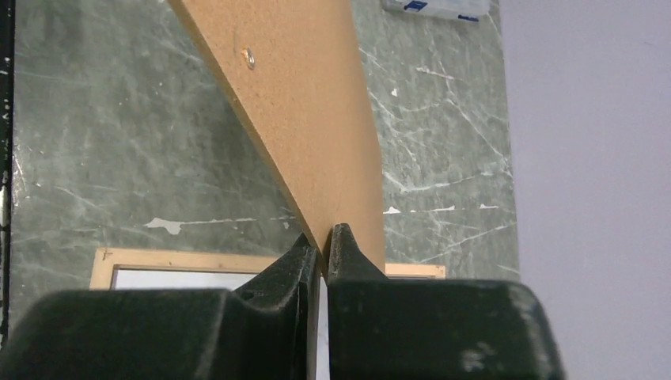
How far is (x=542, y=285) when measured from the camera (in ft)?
1.961

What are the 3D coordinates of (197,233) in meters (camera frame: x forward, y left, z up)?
(0.372, 0.157, -0.049)

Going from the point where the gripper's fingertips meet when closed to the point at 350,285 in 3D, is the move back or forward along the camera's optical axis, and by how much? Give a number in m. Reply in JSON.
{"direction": "back", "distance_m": 0.115}

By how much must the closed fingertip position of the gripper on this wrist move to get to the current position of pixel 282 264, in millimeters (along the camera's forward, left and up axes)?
(-53, 11, -3)

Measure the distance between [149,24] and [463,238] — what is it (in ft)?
1.715

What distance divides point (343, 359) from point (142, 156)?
15.14 inches

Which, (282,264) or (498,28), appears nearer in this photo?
(282,264)

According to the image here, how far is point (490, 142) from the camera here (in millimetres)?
617

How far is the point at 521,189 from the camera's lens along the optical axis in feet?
2.078

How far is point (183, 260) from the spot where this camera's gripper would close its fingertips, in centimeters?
27.5

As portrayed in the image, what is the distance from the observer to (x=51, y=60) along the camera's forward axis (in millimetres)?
322

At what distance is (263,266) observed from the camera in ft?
1.324

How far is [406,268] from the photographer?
485 mm

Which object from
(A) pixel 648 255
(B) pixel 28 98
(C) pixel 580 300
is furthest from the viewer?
(C) pixel 580 300

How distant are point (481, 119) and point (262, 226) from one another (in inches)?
17.09

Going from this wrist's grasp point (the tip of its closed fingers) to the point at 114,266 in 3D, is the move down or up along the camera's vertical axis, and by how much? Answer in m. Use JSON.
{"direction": "down", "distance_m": 0.055}

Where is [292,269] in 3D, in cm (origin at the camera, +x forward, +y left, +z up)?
(9.2, 1.3, -2.2)

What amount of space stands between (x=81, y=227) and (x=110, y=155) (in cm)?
7.4

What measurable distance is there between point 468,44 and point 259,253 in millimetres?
509

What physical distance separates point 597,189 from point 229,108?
21.54 inches

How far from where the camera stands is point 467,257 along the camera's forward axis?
56.8 cm

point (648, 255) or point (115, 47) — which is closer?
point (115, 47)

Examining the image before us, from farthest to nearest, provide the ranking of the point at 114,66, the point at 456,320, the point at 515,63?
1. the point at 515,63
2. the point at 114,66
3. the point at 456,320

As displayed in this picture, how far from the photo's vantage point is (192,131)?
1.235ft

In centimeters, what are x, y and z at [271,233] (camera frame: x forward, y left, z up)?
(41.2, 8.4, -5.4)

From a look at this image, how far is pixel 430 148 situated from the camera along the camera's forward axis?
54.6cm

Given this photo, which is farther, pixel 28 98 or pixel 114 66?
pixel 114 66
